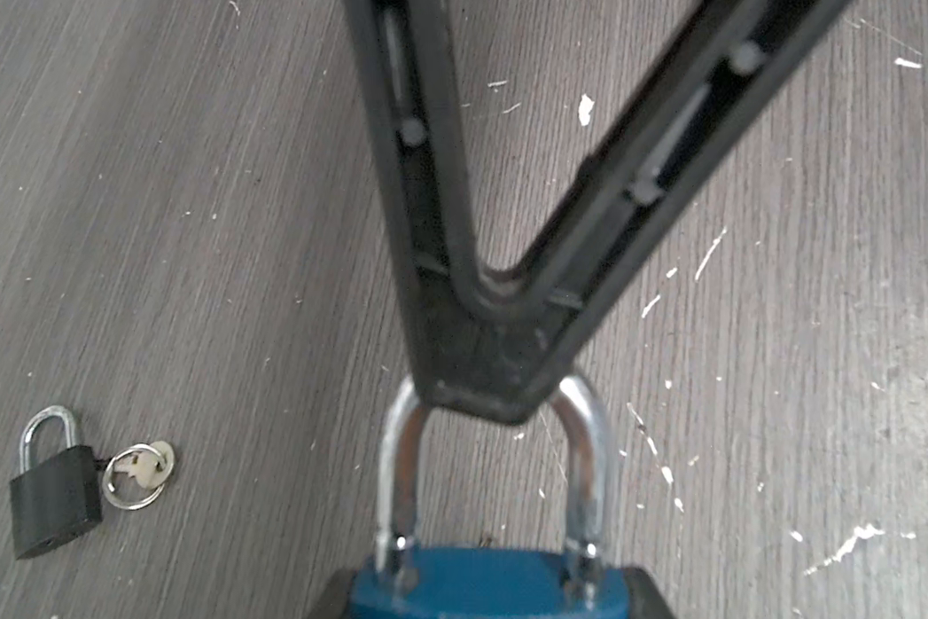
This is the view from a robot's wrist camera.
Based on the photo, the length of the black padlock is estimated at 5.7 cm.
